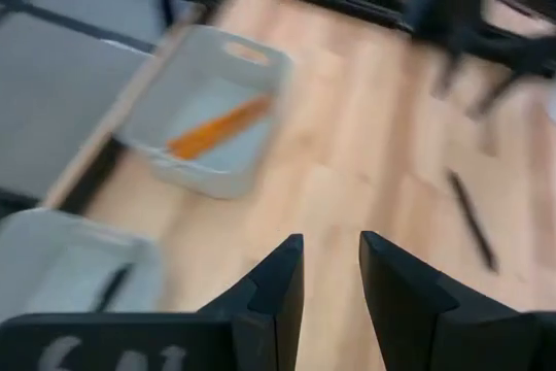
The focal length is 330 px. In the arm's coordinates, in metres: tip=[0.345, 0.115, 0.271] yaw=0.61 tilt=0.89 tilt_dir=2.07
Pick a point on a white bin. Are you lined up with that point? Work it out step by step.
White bin: at (208, 80)
Where the gripper would land if lowered straight down: (276, 343)
Offset right in the picture ≈ -0.112 m
Offset up in the picture ≈ 0.344 m
Picture right, in the arm's axes = (cos(yaw), sin(yaw)) = (cos(0.61), sin(0.61)) = (0.820, 0.573)
Picture up, in the arm's axes = (-sin(yaw), cos(yaw)) = (-0.573, 0.820)
Move = offset right × picture right + offset up × picture up = -0.112 × (0.820, 0.573) + 0.344 × (-0.573, 0.820) = (-0.289, 0.218) m
Target = tip + move = (0.345, 0.115) + (-0.289, 0.218) = (0.056, 0.333) m
Length of the move = √((-0.289)² + 0.218²) = 0.362 m
Lined up (within 0.02 m)? 0.362 ≥ 0.02, so no
